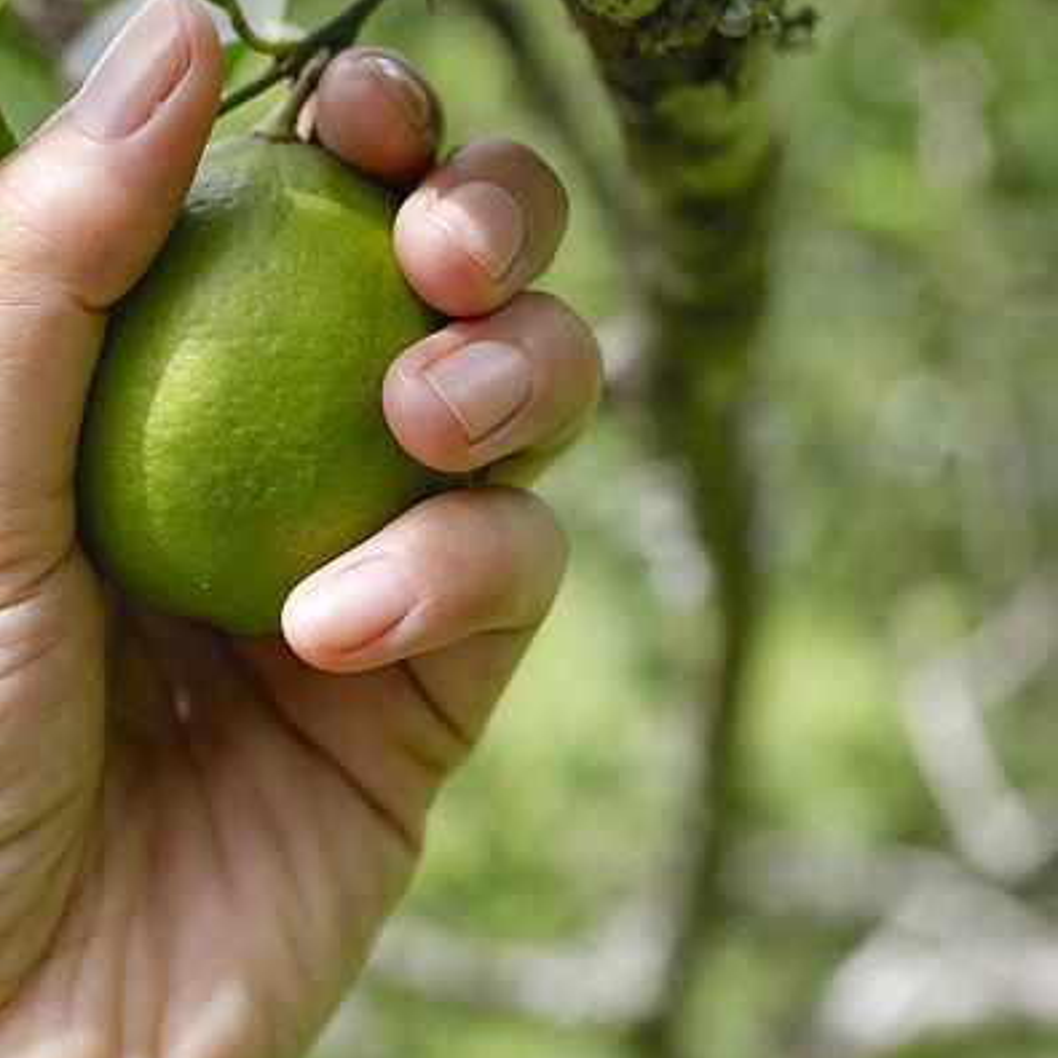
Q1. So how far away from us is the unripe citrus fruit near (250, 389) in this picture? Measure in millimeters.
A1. about 267 millimeters

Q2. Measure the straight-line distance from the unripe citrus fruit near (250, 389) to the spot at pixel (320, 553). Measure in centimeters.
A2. about 2.3 centimeters

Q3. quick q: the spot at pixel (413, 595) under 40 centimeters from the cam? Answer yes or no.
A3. yes

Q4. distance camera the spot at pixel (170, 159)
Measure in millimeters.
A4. about 273 millimeters

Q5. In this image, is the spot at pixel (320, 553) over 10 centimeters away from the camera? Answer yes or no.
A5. yes

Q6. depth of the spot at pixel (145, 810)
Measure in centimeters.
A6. about 36.2 centimeters

